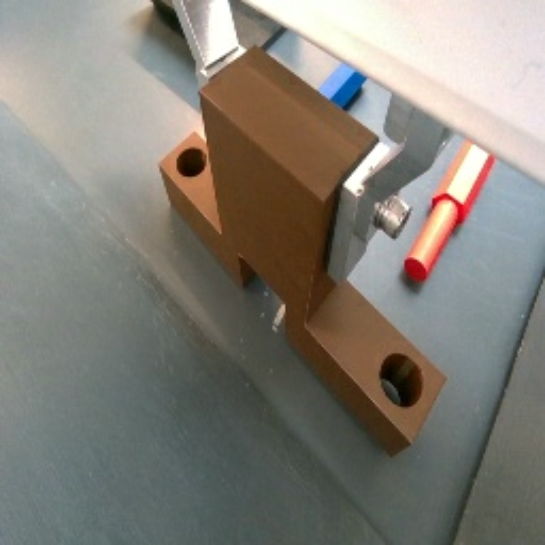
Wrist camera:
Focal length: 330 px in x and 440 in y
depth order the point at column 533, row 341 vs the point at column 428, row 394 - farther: point at column 533, row 341
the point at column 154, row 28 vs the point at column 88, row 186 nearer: point at column 88, row 186
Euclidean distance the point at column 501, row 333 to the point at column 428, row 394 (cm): 8.6
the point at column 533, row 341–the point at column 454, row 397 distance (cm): 5.0
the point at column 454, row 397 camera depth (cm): 18.5
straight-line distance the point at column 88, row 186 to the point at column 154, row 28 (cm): 14.5
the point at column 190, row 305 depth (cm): 20.5
